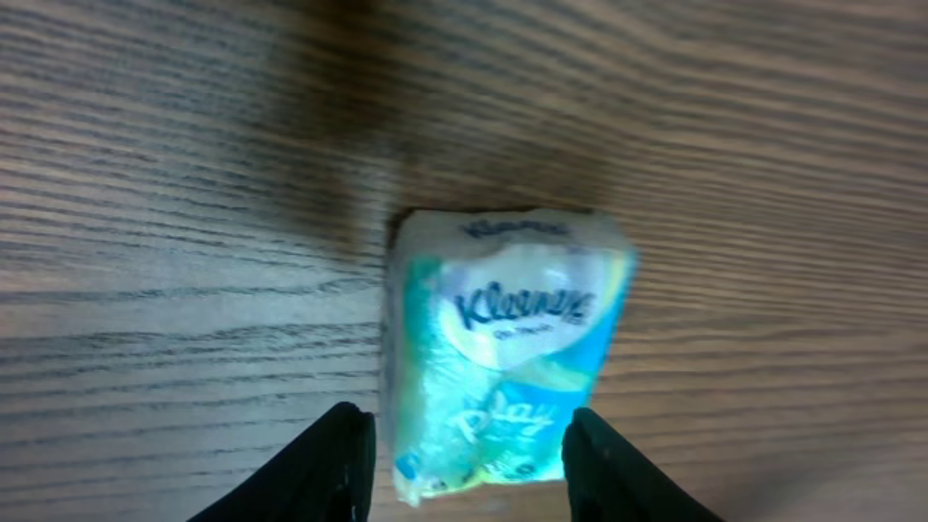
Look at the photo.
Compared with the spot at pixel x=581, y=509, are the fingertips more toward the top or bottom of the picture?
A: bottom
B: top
B
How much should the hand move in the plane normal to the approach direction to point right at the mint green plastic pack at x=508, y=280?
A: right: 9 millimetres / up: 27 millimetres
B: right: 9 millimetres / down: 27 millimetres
A
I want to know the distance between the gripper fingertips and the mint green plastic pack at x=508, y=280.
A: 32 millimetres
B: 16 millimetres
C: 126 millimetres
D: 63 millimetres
A
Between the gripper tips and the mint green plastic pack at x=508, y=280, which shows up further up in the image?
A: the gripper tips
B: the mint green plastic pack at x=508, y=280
B
